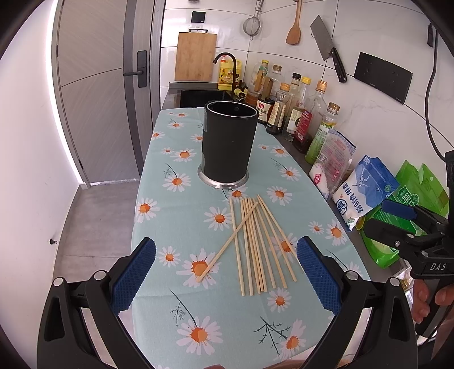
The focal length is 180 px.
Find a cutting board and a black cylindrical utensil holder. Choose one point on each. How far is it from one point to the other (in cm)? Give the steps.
Cutting board: pixel (196, 48), depth ≈ 85.8 cm
Black cylindrical utensil holder: pixel (230, 122), depth ≈ 28.7 cm
Gap across the image ≈ 84.0 cm
Depth gap = 85.8 - 28.7 = 57.1 cm
Distance = sqrt(gap across the image^2 + depth gap^2) = sqrt(84.0^2 + 57.1^2) = 101.6 cm
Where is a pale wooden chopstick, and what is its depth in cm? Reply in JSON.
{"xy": [223, 249], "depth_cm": 27.8}
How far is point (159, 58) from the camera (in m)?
0.86
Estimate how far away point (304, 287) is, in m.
0.24
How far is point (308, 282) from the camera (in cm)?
24.6
